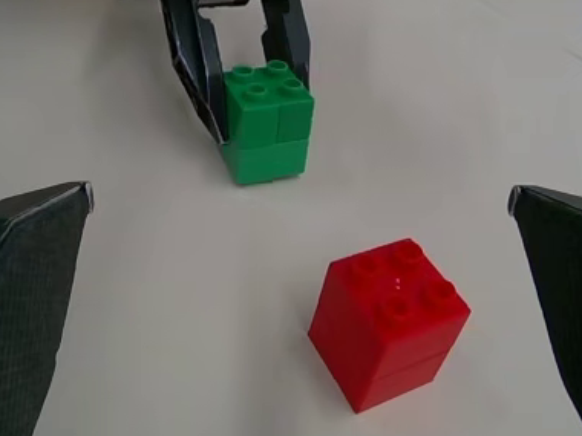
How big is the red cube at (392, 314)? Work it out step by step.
Real size: about 4.6 cm
Endpoints: (321, 358), (446, 282)
Size in pixels = sqrt((446 - 321)^2 + (358 - 282)^2) = 146 px
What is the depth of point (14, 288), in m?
0.071
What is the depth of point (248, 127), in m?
0.231
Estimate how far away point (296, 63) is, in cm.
27.0
